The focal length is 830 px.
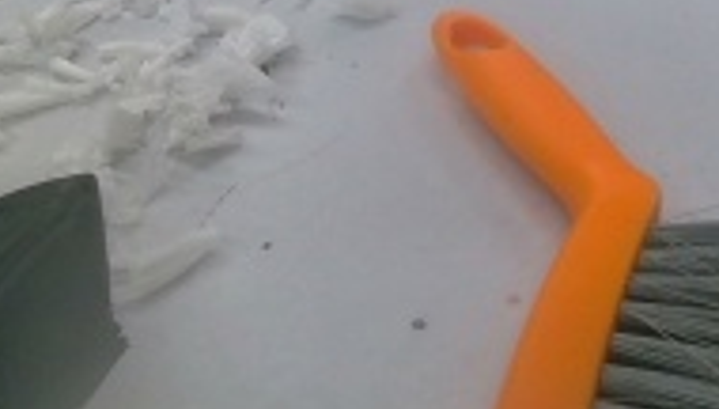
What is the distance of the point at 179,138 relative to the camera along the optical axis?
24.6 centimetres

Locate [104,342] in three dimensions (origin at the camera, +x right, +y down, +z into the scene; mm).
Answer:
(-27, 15, 91)

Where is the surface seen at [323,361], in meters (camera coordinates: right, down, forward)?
(-0.007, 0.033, 0.176)

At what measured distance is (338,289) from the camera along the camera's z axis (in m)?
0.19

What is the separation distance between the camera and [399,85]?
256 millimetres

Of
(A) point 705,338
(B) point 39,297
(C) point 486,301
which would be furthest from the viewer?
(C) point 486,301

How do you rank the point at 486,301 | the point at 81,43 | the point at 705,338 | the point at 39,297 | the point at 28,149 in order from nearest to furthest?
the point at 39,297 < the point at 705,338 < the point at 486,301 < the point at 28,149 < the point at 81,43

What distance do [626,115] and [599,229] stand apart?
0.203 ft

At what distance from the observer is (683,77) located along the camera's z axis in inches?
9.57

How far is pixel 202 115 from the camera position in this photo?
253 millimetres

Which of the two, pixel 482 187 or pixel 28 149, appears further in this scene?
pixel 28 149

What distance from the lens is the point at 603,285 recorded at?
16.9cm

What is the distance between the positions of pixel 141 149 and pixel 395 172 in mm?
76

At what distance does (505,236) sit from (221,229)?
0.07 metres

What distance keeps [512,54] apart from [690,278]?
0.09 m

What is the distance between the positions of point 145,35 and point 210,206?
107 millimetres

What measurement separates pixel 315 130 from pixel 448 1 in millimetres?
88

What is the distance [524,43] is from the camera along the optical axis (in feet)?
0.88

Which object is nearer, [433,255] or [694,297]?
[694,297]

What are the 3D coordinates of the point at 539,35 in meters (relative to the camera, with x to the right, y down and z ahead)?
(0.061, -0.057, 0.270)

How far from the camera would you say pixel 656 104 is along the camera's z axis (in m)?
0.23

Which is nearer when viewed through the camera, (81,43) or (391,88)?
(391,88)

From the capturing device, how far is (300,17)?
299 mm
